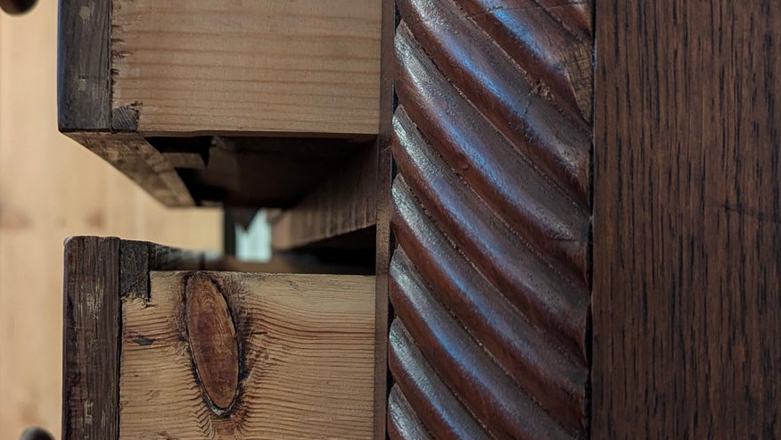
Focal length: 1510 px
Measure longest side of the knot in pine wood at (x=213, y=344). around 4.3 cm
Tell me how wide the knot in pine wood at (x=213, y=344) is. around 1.5 cm
